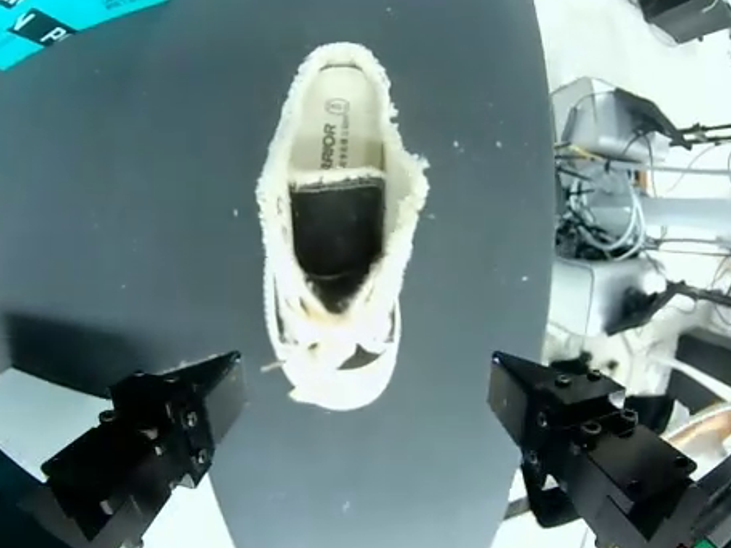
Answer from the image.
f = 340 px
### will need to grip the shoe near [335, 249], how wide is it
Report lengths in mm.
About 77 mm

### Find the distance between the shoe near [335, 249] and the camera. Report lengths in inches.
About 7.9 in

